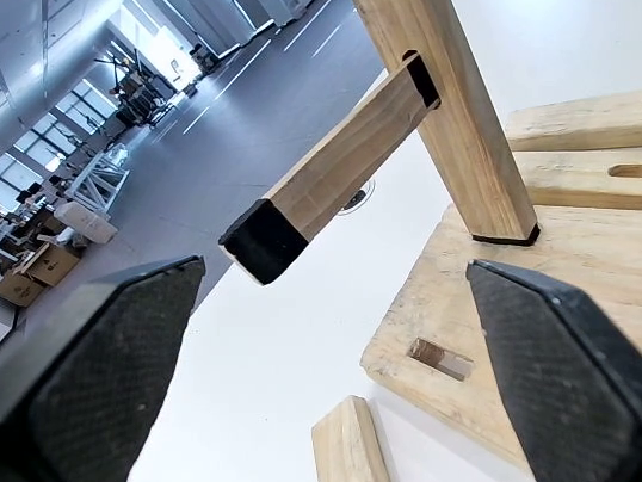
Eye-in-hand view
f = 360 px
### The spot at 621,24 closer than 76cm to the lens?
yes

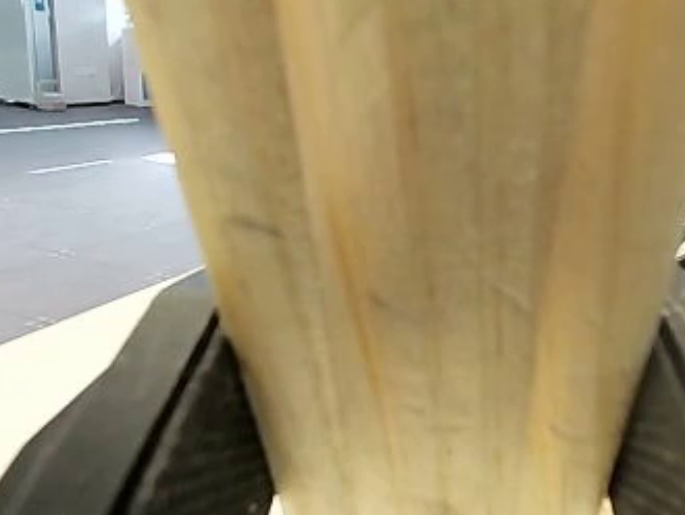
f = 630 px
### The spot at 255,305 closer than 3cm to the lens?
no

